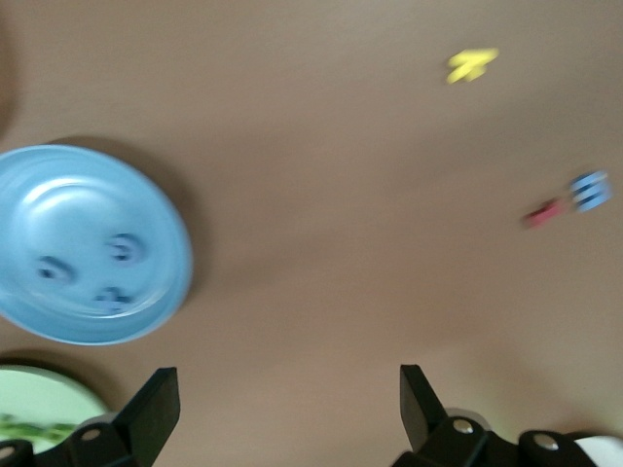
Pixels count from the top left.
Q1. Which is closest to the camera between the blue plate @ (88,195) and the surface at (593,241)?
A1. Pretty sure it's the blue plate @ (88,195).

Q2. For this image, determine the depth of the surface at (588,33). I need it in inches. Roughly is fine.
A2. Roughly 13 in from the viewpoint.

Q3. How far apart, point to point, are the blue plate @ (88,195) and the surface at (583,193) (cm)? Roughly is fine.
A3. Close to 48 cm.

